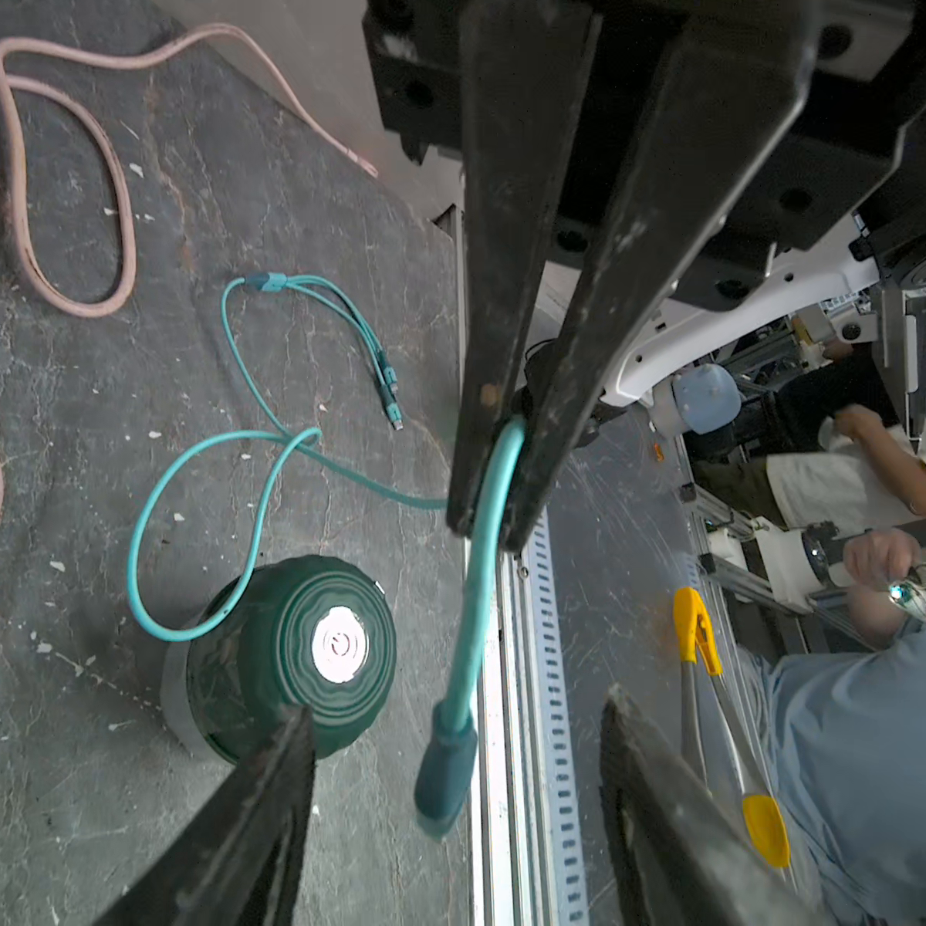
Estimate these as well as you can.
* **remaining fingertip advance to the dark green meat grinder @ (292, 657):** 3.5 inches
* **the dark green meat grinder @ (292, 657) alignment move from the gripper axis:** Left 2.6 inches and down 3.2 inches
